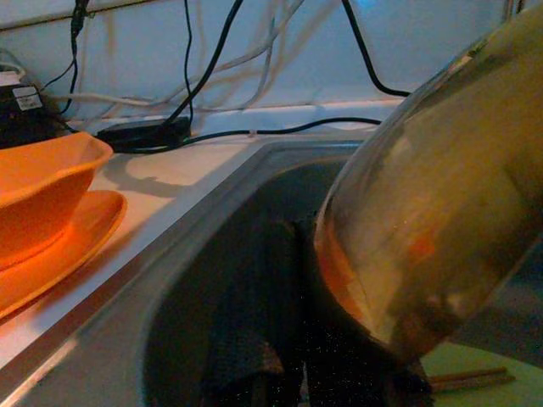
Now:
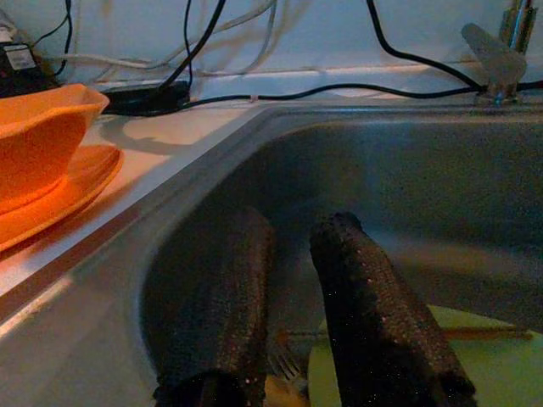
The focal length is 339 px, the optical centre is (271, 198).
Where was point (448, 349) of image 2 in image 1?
on the gripper
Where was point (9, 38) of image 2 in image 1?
[18, 81]
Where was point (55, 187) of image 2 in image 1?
[61, 238]
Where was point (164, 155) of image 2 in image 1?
[166, 198]
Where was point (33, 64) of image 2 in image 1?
[40, 104]
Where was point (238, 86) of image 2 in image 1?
[238, 121]
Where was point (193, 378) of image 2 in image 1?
on the gripper
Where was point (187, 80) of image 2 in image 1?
[188, 115]
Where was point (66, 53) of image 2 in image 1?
[71, 93]
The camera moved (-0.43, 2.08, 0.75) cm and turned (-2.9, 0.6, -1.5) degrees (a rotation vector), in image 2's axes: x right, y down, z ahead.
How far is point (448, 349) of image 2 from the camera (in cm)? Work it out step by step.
Same point in image 1: it moves with the camera, so can't triangulate
Depth ≈ 5.7 cm
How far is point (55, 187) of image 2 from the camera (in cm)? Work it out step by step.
Same point in image 1: (61, 238)
Lens distortion: small
Corrected for the turn = (61, 238) rotated by (2.9, -0.6, 1.5) degrees = (56, 215)
Disparity in y = 215 - 187 = 28 px
Pixels from centre = 215 - 198 = 17 px
Depth = (focal length * move down - pixels from centre * move ahead) / disparity = (339 * 2.08 - 17 * 0.75) / 28 = (705.12 - 12.75) / 28 = 692.37 / 28 = 24.7 cm
